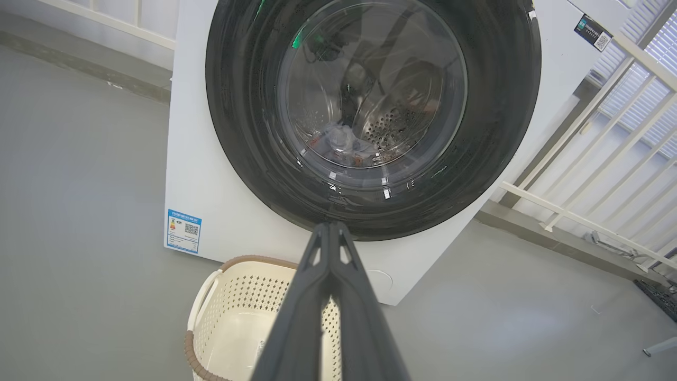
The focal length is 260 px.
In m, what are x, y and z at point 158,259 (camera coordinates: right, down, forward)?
(-0.354, 0.148, 0.502)

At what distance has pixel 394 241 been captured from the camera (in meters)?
0.518

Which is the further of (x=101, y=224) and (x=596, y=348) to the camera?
(x=596, y=348)

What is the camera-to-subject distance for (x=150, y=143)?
763mm

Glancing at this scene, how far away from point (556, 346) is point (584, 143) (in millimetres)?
796

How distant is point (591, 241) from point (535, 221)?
309mm

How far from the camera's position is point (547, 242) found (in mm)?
1153

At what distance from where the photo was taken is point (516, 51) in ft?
1.051

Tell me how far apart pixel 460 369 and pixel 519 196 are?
0.841 meters

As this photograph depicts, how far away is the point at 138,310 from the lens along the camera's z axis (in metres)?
0.416

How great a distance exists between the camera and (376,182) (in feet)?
1.517

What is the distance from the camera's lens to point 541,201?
1.116 metres

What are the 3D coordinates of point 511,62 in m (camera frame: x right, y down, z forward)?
(0.227, -0.159, 0.329)

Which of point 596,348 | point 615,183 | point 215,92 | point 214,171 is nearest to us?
point 215,92

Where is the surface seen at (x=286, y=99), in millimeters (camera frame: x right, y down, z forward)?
(-76, -128, 388)

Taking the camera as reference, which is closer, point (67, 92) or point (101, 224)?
point (101, 224)

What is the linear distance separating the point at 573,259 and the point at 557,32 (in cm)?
130.8

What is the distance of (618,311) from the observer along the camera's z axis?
1.046 metres

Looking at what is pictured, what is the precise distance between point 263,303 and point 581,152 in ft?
4.368

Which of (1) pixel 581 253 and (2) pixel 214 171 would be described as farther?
(1) pixel 581 253

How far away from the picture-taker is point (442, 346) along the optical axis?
619mm

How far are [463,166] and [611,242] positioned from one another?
1414mm

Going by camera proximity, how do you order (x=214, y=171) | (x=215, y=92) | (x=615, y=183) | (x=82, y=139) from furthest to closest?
(x=615, y=183)
(x=82, y=139)
(x=214, y=171)
(x=215, y=92)
